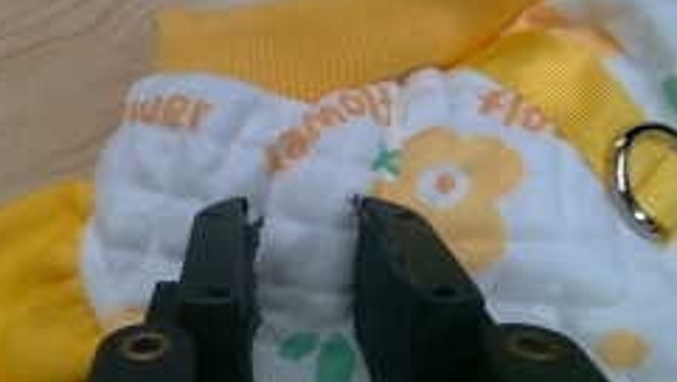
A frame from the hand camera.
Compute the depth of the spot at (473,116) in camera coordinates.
Along the camera's viewing axis, the spot at (473,116) is 12.0 cm out.
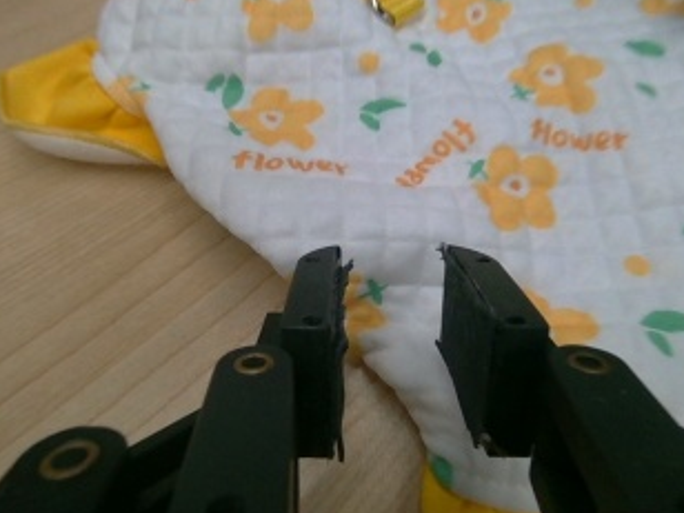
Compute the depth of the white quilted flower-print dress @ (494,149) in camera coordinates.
Along the camera's viewing axis, the white quilted flower-print dress @ (494,149) is 14.6 cm out.
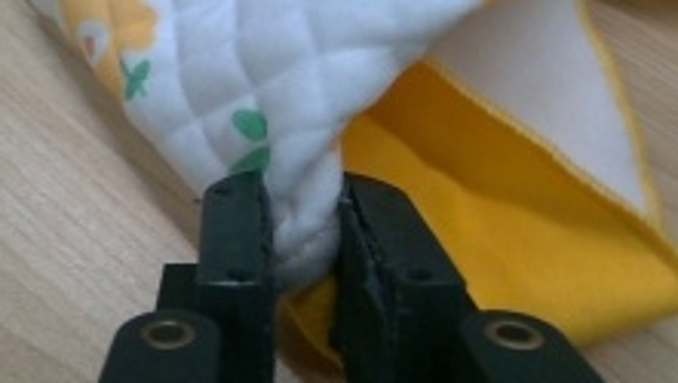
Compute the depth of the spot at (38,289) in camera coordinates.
Along the camera's viewing axis, the spot at (38,289) is 11.3 cm out.
